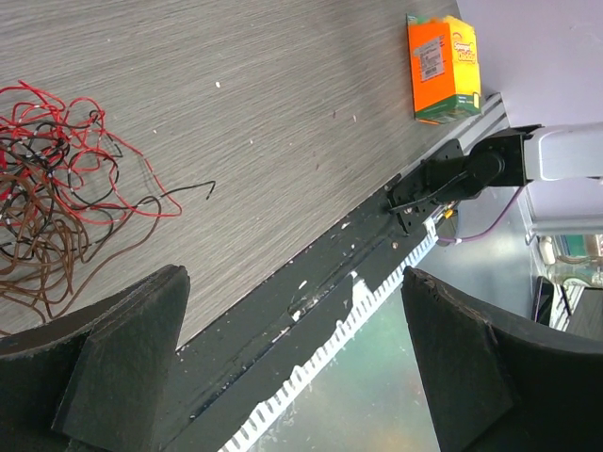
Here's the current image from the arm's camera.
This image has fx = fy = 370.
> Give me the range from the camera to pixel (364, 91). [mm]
The distance from the camera to pixel (364, 91) is 479 mm.
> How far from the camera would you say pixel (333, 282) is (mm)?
Pixel (333, 282) has a depth from the camera of 433 mm.
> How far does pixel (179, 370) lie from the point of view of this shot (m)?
Along the camera's viewing axis, pixel (179, 370) is 0.32 m out.
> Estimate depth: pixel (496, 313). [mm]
In camera coordinates, pixel (496, 313) has a depth of 94 mm.
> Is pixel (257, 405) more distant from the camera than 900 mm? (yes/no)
No
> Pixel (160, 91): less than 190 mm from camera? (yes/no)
No
